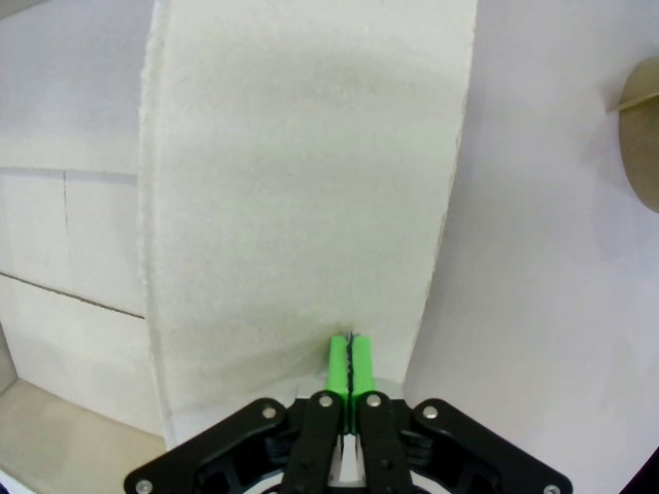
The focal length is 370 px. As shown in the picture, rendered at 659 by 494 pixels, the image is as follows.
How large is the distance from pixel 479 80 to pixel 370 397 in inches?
6.48

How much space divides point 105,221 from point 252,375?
0.15m

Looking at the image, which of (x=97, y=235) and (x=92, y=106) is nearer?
(x=92, y=106)

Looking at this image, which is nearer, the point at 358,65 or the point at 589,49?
the point at 358,65

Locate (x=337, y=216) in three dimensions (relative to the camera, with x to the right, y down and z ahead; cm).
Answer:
(0.3, -1.3, 12.5)

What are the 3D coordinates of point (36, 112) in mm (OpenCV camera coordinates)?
(-203, -99, 181)

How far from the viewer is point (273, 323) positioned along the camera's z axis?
0.443ft

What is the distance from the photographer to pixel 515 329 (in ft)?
0.70

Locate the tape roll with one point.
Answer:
(639,134)

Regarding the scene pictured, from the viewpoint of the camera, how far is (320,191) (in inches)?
4.76

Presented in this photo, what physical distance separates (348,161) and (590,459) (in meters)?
0.37

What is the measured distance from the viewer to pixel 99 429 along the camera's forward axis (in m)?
0.25

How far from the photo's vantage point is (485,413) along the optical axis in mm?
236

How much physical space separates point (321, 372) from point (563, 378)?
197mm

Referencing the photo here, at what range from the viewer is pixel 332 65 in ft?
0.35

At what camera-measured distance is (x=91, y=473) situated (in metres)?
0.21

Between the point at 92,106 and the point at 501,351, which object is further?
the point at 501,351

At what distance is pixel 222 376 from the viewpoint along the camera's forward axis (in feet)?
0.46
